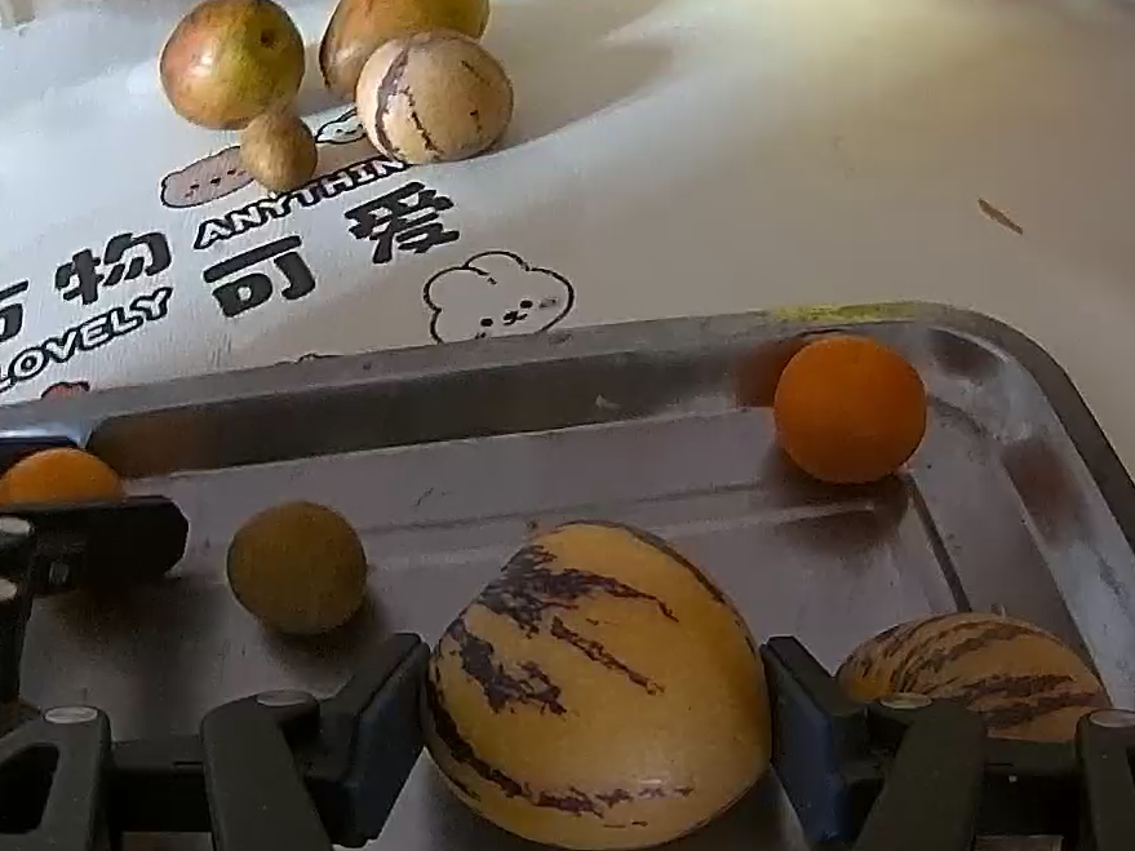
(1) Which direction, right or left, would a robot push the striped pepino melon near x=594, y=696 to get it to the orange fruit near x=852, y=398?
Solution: Right.
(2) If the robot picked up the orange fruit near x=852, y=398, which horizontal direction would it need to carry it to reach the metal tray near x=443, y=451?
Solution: Left.
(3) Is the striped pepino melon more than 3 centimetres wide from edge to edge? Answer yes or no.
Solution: Yes.
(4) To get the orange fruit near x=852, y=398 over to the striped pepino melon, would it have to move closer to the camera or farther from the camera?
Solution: Closer.
